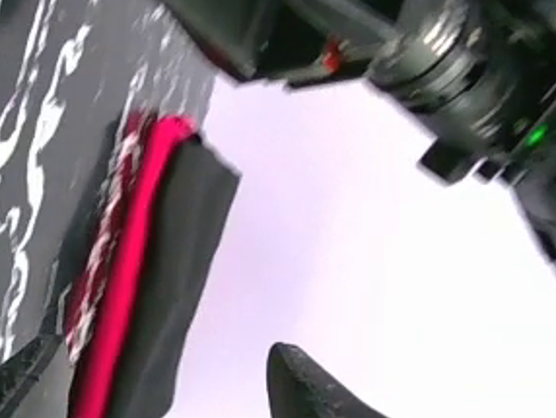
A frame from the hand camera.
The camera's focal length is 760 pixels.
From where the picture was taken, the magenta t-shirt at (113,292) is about 48.0 centimetres away.
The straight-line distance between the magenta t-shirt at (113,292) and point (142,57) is 15.1 centimetres.
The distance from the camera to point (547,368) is 75.1 centimetres.
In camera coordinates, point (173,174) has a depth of 50.0 centimetres.
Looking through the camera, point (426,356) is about 75.6 centimetres away.
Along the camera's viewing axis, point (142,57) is 43.0 centimetres out.
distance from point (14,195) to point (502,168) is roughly 22.9 centimetres
